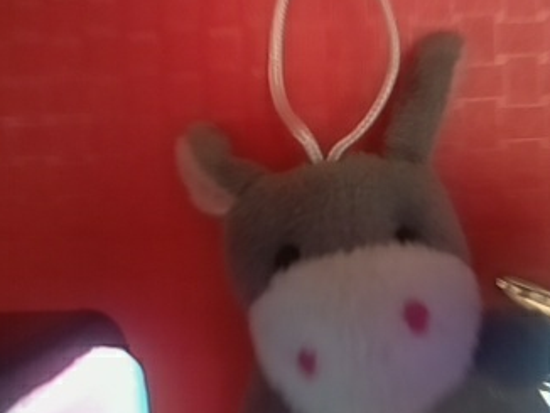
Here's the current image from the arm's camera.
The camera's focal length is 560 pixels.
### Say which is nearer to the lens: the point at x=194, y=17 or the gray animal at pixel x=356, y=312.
The gray animal at pixel x=356, y=312.

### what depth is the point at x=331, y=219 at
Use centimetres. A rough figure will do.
Roughly 8 cm.

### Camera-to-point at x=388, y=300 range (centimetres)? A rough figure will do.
Roughly 7 cm.

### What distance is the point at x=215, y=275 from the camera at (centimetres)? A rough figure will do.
Roughly 12 cm.

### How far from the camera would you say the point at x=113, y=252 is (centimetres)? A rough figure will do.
Roughly 12 cm.

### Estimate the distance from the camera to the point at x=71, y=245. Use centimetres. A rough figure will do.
Roughly 12 cm.

